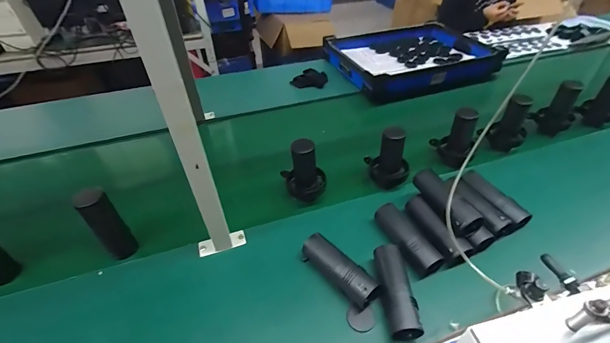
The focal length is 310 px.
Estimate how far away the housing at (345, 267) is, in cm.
61.7
